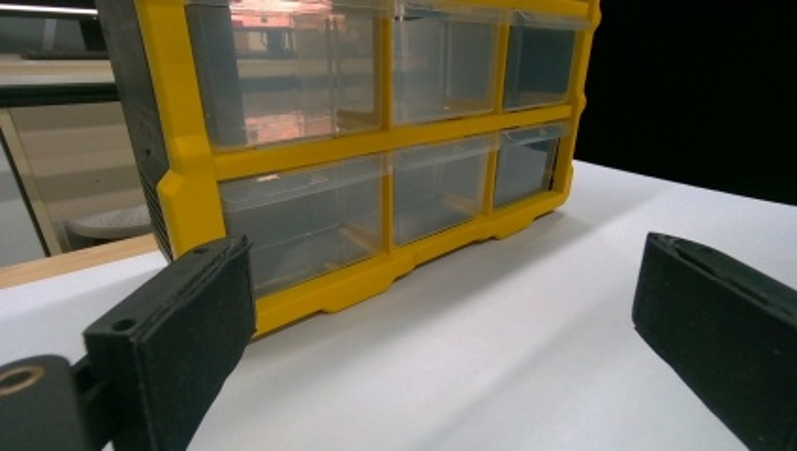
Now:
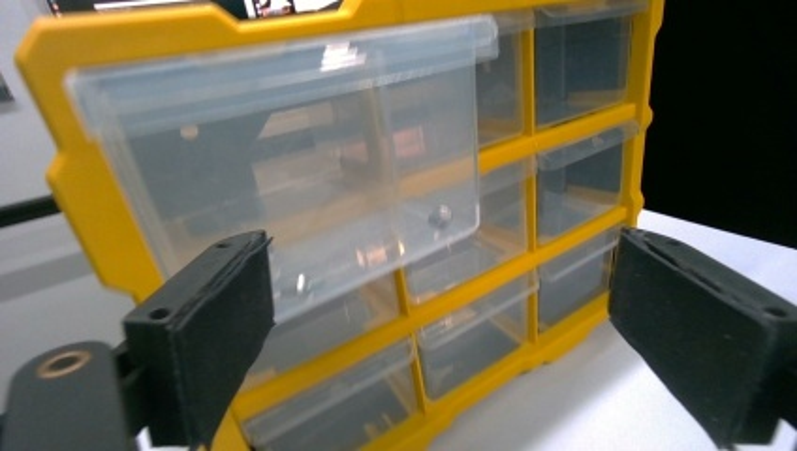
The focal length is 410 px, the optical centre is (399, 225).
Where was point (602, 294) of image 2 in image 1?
[542, 193]
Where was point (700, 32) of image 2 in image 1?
[614, 36]
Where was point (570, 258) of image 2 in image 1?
[526, 134]
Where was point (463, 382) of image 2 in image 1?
[423, 237]
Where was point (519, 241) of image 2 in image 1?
[487, 101]
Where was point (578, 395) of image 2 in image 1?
[524, 259]
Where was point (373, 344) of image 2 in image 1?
[354, 146]
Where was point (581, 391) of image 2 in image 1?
[528, 256]
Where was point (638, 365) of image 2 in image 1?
[573, 243]
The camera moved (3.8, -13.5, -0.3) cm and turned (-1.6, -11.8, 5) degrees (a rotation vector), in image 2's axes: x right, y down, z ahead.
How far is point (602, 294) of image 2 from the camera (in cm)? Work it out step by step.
In image 1: (542, 193)
Lens distortion: small
Corrected for the turn = (542, 193) rotated by (1.6, 11.8, -5) degrees = (642, 160)
Parallax in y = 160 - 294 = -134 px
Pixels from centre = 160 - 225 = -65 px
Depth = (focal length × move down - pixels from centre × move ahead) / parallax = (410 × (-13.5) - (-65) × (-0.3)) / (-134) = (-5535 - 19.5) / (-134) = -5554.5 / (-134) = 41.5 cm
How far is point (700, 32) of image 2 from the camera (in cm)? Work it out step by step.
In image 1: (614, 36)
Lens distortion: small
Corrected for the turn = (614, 36) rotated by (1.6, 11.8, -5) degrees = (719, -32)
Parallax in y = -32 - 32 = -64 px
Pixels from centre = -32 - 225 = -257 px
Depth = (focal length × move down - pixels from centre × move ahead) / parallax = (410 × (-13.5) - (-257) × (-0.3)) / (-64) = (-5535 - 77.1) / (-64) = -5612.1 / (-64) = 87.7 cm
